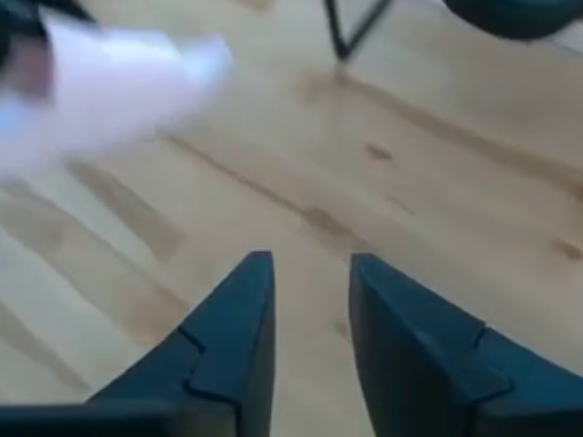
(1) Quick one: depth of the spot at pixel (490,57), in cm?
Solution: Somewhere near 45.7 cm.
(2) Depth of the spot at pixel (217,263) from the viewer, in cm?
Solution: 44.1 cm or so.
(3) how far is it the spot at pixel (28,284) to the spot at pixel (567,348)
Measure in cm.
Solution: The distance is about 38.9 cm.
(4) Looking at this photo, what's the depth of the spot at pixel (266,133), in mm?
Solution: Around 474 mm.
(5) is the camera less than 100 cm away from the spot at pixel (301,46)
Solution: yes
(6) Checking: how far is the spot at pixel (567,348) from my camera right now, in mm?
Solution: That's 371 mm.
